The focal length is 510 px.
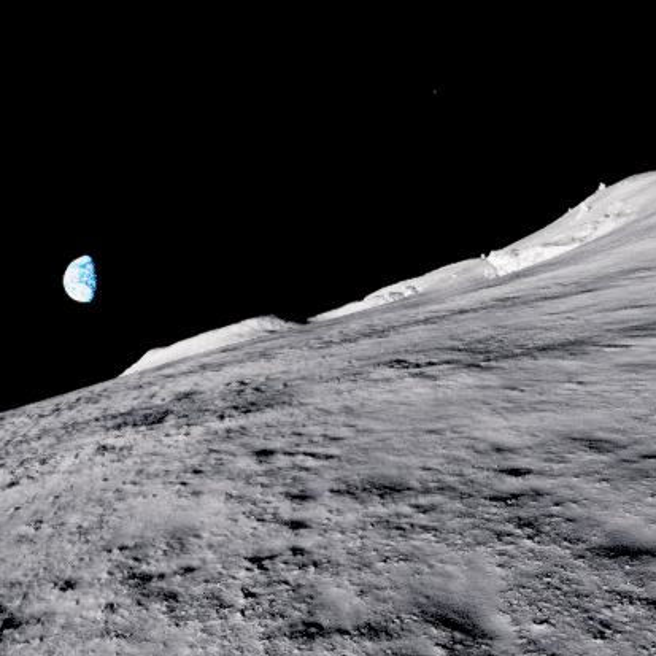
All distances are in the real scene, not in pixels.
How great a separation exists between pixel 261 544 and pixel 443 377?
1089 centimetres

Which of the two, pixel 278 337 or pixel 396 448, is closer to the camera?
pixel 396 448

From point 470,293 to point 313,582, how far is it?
1843 inches

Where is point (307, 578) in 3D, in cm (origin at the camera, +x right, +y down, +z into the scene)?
(-30, 366, 753)

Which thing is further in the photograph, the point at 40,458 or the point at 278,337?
the point at 278,337

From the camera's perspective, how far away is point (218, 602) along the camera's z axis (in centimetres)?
747

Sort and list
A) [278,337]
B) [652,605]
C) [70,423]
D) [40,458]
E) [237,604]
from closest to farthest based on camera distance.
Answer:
1. [652,605]
2. [237,604]
3. [40,458]
4. [70,423]
5. [278,337]

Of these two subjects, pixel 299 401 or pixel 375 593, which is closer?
pixel 375 593

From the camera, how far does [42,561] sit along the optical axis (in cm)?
1054

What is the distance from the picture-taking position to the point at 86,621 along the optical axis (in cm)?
781

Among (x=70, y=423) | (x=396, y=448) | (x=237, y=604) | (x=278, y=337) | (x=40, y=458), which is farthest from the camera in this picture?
(x=278, y=337)

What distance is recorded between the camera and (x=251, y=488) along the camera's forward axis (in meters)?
11.7

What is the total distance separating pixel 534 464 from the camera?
965cm

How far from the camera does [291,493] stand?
10837mm

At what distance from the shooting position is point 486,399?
14.4 meters

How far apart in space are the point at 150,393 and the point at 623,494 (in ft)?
114

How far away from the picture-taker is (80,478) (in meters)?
16.7

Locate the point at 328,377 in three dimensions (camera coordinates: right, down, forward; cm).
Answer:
(-1, 229, 2364)

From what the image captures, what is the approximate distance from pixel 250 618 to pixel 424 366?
49.4ft

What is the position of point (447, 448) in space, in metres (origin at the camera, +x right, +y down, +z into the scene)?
(2.65, 2.69, 11.39)

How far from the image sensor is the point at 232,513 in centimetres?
1050

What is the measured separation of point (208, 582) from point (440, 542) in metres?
3.66

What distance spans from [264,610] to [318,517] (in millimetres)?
2526
